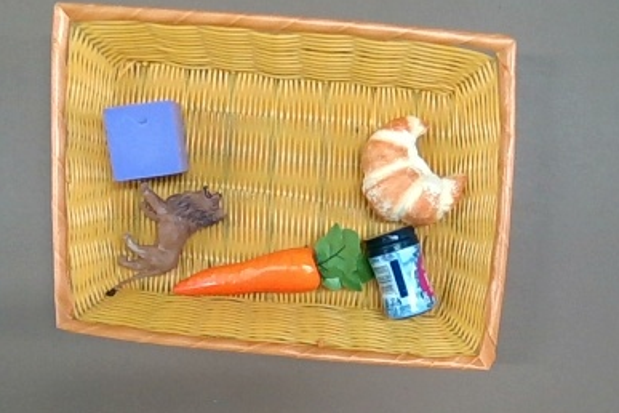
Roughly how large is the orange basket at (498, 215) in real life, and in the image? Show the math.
Physical span ≈ 39.4 cm
Edges: (51, 171), (511, 203)
Span in pixels = √((511 - 51)² + (203 - 171)²) = 461 px
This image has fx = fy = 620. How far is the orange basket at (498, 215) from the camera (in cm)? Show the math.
Depth = focal length · physical span / span in pixels = 620 · 39.4 / 461 = 53.0 cm
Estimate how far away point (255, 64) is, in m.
0.57
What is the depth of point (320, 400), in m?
0.61
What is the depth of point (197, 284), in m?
0.59
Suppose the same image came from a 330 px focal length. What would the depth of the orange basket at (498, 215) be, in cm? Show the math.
Depth = focal length · physical span / span in pixels = 330 · 39.4 / 461 = 28.2 cm
